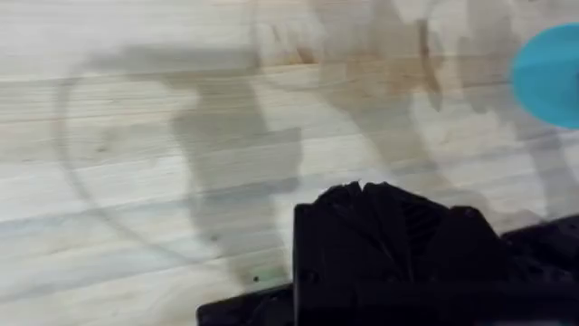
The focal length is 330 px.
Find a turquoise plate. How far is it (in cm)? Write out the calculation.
Position in the image: (552, 73)
Opposite edges: (545, 30), (545, 120)
Apparent size = 120 − 30 = 90 px
Physical size ≈ 10.1 cm
Depth = focal length × physical size ÷ apparent size = 330 × 10.1 ÷ 90 = 37.0 cm
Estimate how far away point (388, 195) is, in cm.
17.7
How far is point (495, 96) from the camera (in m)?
0.491
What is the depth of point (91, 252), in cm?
37.4
